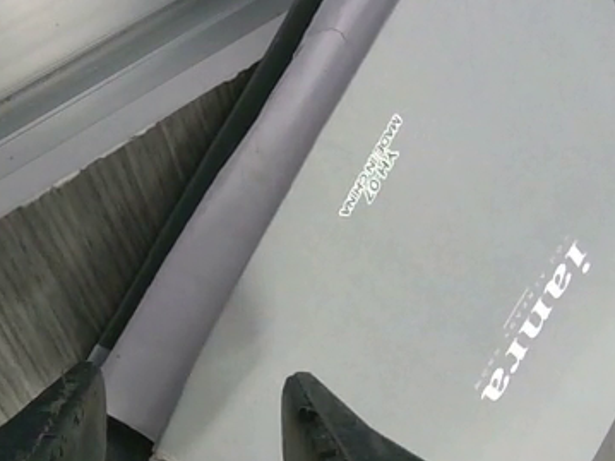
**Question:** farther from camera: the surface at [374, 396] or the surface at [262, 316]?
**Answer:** surface at [374, 396]

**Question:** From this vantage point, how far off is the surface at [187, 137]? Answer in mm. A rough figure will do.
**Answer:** 174

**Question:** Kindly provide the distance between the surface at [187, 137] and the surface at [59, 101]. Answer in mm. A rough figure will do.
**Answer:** 31

